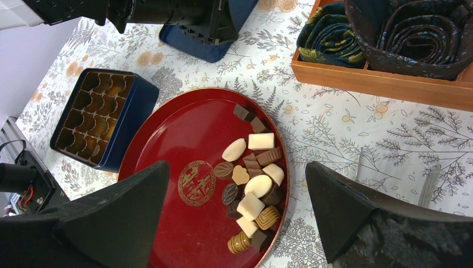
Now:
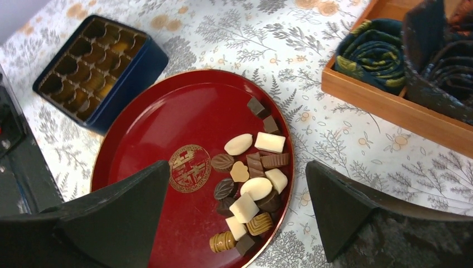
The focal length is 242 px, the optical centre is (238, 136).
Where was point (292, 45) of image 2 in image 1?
[263, 47]
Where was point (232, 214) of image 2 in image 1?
[241, 215]
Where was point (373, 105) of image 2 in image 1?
[346, 82]
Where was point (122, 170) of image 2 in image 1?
hidden
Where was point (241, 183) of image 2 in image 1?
[244, 185]
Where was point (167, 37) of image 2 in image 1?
[153, 70]
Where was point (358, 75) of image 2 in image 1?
[322, 60]
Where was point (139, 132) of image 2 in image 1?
[147, 161]
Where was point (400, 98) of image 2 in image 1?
[365, 70]
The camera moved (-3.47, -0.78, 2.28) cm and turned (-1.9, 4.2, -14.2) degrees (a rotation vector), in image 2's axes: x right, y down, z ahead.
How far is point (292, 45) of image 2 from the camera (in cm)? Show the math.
Same point in image 1: (263, 47)
Lens distortion: small
Without the rotation = (263, 47) rotated by (1.9, -4.2, 14.2) degrees = (268, 45)
Shift in x = 268 - 292 = -24 px
Pixels from centre = 268 - 238 = 30 px
Depth = (focal length * move right - pixels from centre * move ahead) / shift = (242 * (-3.47) - 30 * 2.28) / (-24) = (-839.74 - 68.4) / (-24) = -908.14 / (-24) = 37.8 cm
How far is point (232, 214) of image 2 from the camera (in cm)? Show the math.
Same point in image 1: (241, 215)
Lens distortion: small
Without the rotation = (241, 215) rotated by (1.9, -4.2, 14.2) degrees = (205, 203)
Shift in x = 205 - 232 = -27 px
Pixels from centre = 205 - 238 = -33 px
Depth = (focal length * move right - pixels from centre * move ahead) / shift = (242 * (-3.47) - (-33) * 2.28) / (-27) = (-839.74 - (-75.24)) / (-27) = -764.5 / (-27) = 28.3 cm
